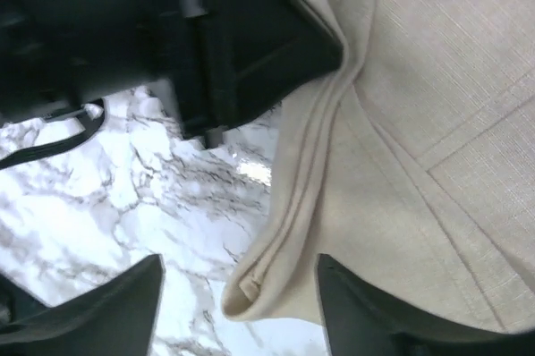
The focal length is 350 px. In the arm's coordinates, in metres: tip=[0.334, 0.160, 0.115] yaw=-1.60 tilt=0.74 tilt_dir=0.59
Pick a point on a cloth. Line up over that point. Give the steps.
Cloth: pixel (404, 169)
Going straight down, the gripper lands at: (307, 211)
Error right in the picture ≈ 0.053 m
Error up in the picture ≈ 0.028 m
Picture right, in the arm's axes = (cos(yaw), sin(yaw)) = (cos(-1.60), sin(-1.60)) = (-0.029, -1.000)
Picture up, in the arm's axes = (-sin(yaw), cos(yaw)) = (1.000, -0.029)
Move = error right × picture right + error up × picture up = 0.053 × (-0.029, -1.000) + 0.028 × (1.000, -0.029) = (0.026, -0.054) m
New position = tip + move = (0.334, 0.160) + (0.026, -0.054) = (0.360, 0.106) m
Length of the move = √(0.026² + (-0.054)²) = 0.060 m
Lined up before moving (within 0.02 m)? 0.060 ≥ 0.02, so no
